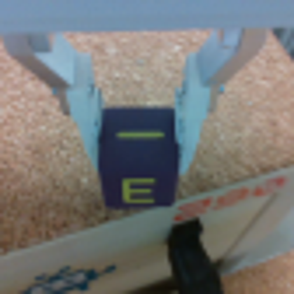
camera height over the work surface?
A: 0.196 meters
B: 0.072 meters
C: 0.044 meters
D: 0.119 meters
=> A
